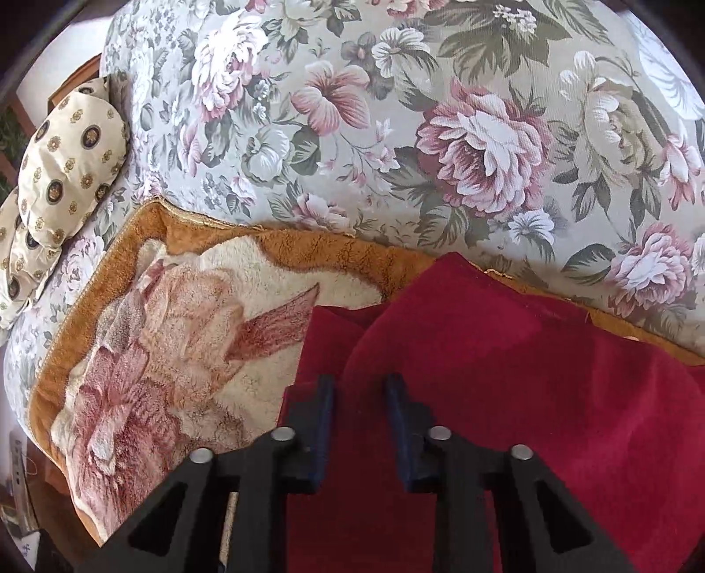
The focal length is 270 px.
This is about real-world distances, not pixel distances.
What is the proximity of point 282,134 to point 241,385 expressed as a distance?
19.7cm

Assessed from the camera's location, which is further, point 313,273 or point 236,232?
point 236,232

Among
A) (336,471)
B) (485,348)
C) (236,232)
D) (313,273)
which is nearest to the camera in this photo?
(336,471)

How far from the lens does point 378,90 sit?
0.130 metres

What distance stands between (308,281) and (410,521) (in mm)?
181

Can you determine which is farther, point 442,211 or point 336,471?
point 442,211

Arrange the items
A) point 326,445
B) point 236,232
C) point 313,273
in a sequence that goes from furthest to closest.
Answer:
point 236,232
point 313,273
point 326,445

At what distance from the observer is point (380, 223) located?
20.5cm

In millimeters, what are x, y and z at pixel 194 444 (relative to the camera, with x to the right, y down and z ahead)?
(-118, 97, 157)

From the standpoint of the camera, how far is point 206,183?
25.9 centimetres

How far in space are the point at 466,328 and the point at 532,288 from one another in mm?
97

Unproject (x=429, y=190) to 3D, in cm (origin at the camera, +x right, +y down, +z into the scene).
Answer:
(4.9, -8.1, 16.3)

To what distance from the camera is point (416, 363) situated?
0.113 m

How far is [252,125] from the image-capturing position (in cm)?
18.5

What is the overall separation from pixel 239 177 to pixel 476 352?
26.0 centimetres

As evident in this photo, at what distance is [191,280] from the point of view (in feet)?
0.769

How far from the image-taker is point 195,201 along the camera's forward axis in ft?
0.971

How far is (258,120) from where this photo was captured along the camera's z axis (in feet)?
0.587

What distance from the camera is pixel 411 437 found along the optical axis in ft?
0.242

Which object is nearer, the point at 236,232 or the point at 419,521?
the point at 419,521

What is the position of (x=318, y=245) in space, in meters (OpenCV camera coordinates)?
(-0.031, -0.056, 0.221)

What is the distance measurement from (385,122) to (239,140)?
14.5 cm

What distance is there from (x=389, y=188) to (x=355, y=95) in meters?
0.072
